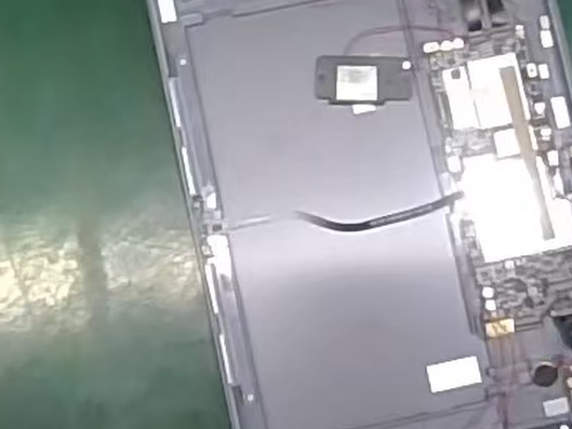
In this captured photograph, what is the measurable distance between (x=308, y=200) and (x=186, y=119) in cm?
6.1

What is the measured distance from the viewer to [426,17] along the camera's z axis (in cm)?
34.1

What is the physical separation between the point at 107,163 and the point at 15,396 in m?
0.11

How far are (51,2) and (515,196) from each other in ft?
0.74

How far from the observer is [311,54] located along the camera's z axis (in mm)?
343

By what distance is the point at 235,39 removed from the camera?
34.6cm

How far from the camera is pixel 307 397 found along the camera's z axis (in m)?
0.34

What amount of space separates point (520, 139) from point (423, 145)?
0.04 metres

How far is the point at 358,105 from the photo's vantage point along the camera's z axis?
0.34 metres

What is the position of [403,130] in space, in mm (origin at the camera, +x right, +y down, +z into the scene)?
(50, -35, 341)

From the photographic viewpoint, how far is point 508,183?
33.5 centimetres

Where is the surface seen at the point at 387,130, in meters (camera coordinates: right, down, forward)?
(0.043, -0.035, 0.342)

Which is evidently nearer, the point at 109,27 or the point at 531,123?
the point at 531,123

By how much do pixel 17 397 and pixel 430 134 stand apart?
21.0 centimetres

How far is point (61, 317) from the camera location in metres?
0.36

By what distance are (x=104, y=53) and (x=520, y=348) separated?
0.731 feet

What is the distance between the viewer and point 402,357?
0.34 meters

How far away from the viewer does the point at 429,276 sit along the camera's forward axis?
13.33 inches

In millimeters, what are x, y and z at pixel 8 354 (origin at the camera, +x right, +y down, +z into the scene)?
(-120, 61, 364)

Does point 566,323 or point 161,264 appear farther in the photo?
point 161,264
